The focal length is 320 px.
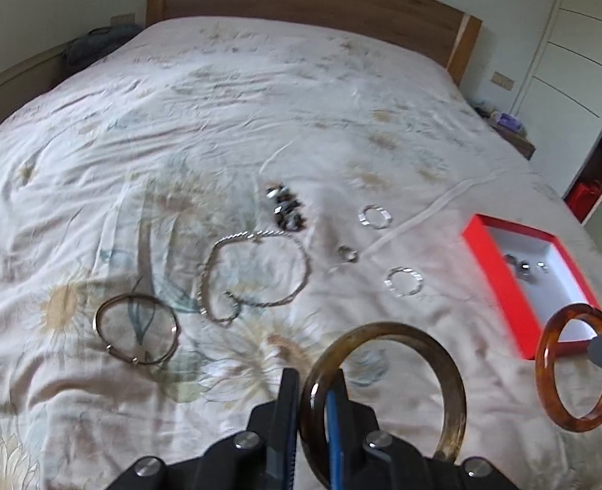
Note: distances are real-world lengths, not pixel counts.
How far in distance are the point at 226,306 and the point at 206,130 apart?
339mm

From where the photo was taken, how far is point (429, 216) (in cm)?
42.5

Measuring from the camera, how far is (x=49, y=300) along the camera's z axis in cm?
21.4

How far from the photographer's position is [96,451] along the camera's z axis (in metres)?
0.14

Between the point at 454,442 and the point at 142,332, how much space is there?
223 millimetres

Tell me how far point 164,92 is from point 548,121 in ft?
6.46

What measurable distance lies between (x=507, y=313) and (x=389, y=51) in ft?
4.65

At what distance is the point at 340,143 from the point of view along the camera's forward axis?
1.712ft

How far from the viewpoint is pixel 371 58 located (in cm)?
122.6

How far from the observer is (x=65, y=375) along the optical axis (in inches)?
6.55

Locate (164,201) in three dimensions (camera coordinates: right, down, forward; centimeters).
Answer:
(-15.4, -5.3, 34.3)

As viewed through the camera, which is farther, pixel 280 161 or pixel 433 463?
pixel 280 161

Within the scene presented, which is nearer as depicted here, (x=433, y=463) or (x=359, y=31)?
(x=433, y=463)

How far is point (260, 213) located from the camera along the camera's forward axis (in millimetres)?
370

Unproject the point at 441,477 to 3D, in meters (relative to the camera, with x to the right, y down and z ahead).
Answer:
(0.034, 0.055, 0.057)

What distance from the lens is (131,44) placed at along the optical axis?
1.10m

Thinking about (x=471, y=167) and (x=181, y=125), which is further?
(x=471, y=167)

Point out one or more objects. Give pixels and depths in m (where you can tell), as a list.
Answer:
- dark olive-brown translucent bangle (444,360)
- bed (213,113): 0.540 m
